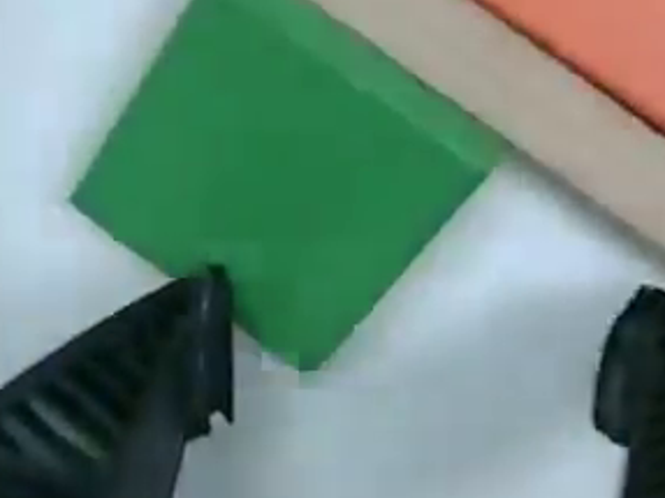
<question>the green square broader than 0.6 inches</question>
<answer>yes</answer>
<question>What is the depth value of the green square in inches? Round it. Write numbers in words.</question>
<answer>five inches</answer>
